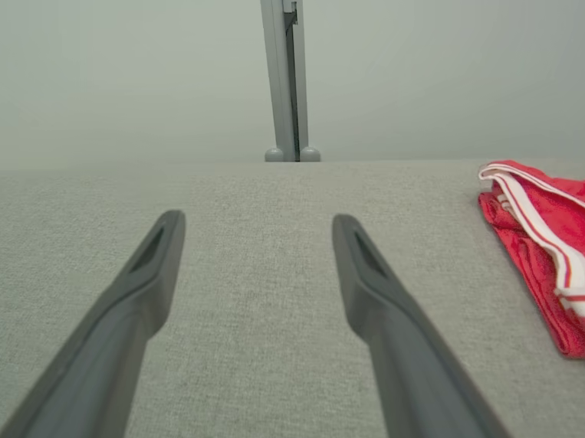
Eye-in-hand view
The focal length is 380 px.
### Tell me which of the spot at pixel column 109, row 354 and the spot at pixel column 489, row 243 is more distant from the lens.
The farther one is the spot at pixel column 489, row 243.

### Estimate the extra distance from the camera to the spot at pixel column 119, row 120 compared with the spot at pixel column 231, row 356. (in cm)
It's 51.3 cm farther away.

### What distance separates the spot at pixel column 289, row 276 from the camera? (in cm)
Close to 27.8 cm.

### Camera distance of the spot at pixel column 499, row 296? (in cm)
It's roughly 25.6 cm from the lens.

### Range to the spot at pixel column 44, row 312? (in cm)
It's roughly 26.2 cm from the lens.

